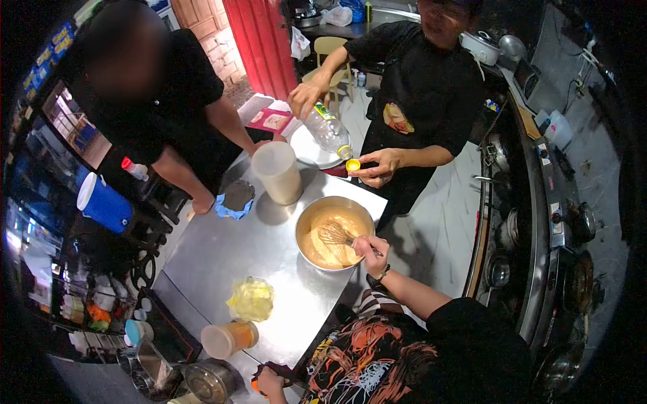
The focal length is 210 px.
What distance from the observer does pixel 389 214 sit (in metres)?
1.24

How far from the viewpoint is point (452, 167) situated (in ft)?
5.13

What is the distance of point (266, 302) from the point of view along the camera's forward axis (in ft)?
1.80

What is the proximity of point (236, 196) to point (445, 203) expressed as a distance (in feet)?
4.86

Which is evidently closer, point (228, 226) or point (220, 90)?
point (220, 90)

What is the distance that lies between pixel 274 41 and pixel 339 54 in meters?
1.38

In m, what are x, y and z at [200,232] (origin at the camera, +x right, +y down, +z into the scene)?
(-0.461, 0.150, 0.690)

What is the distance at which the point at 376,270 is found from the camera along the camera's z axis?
16.21 inches

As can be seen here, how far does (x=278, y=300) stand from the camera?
56.8 centimetres

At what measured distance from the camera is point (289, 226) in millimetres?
682

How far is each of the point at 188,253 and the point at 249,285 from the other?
0.998ft

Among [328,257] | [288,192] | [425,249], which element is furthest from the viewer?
[425,249]

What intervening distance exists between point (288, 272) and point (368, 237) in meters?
0.31

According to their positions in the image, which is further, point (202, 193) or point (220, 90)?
point (202, 193)

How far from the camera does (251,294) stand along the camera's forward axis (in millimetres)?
543

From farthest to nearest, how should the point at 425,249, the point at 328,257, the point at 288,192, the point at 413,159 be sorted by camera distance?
the point at 425,249 > the point at 288,192 > the point at 328,257 > the point at 413,159

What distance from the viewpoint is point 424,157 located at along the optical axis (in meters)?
0.51

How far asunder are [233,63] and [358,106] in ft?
7.60

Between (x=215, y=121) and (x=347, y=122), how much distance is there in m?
1.66

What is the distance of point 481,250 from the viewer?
114.1cm

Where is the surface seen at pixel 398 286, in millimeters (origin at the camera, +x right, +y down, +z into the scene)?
(171, 203, 398)

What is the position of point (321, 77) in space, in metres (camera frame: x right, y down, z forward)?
(0.003, -0.320, 0.508)

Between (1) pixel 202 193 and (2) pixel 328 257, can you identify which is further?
(1) pixel 202 193
